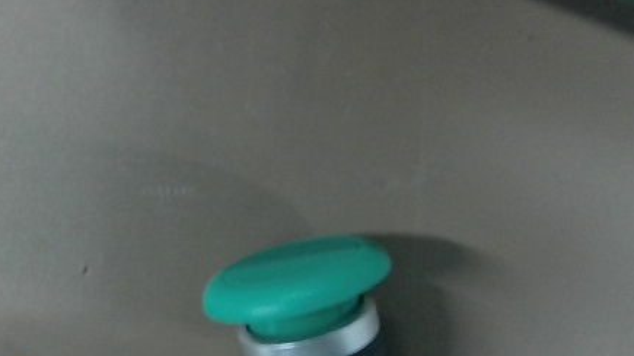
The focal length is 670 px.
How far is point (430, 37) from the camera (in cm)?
16.0
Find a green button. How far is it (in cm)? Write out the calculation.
Pixel: (299, 289)
Endpoints: (210, 316), (389, 263)
Size in the image = √((389 − 210)² + (316 − 263)²) = 187 px
Real size ≈ 3.9 cm
Depth = focal length × real size ÷ size in the image = 670 × 3.9 ÷ 187 = 14.0 cm
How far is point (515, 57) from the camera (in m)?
0.162
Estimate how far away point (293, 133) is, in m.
0.159
